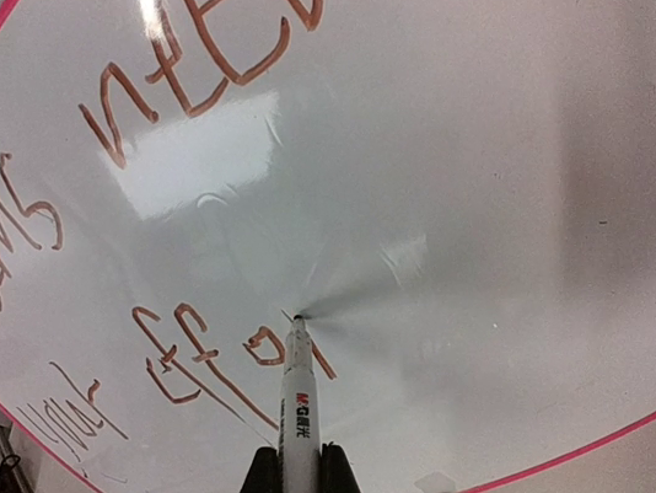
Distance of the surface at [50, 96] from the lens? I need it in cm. 11.7 centimetres
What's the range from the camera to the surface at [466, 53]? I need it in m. 0.101 metres
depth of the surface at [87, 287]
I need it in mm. 155 millimetres
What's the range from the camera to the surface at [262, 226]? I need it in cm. 13.3 centimetres
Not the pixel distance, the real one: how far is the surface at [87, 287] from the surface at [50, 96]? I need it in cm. 7.9 centimetres
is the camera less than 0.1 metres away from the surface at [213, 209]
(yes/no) no
